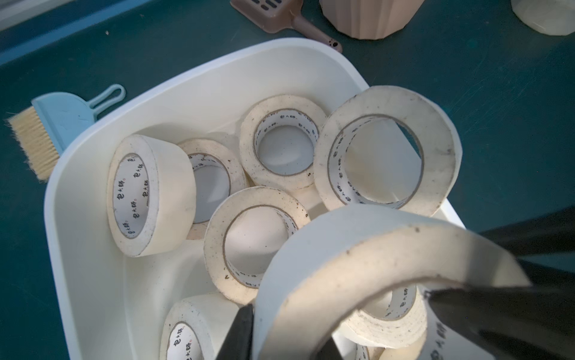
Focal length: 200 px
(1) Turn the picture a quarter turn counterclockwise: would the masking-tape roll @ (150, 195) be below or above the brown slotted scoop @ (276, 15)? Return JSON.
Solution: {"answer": "below"}
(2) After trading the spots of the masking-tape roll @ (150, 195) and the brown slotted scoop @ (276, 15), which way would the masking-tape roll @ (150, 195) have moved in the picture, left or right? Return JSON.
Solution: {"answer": "right"}
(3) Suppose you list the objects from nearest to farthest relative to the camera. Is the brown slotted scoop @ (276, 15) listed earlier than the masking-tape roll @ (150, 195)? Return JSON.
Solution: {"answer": "no"}
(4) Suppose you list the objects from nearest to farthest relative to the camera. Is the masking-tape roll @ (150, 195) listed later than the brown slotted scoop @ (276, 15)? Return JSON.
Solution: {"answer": "no"}
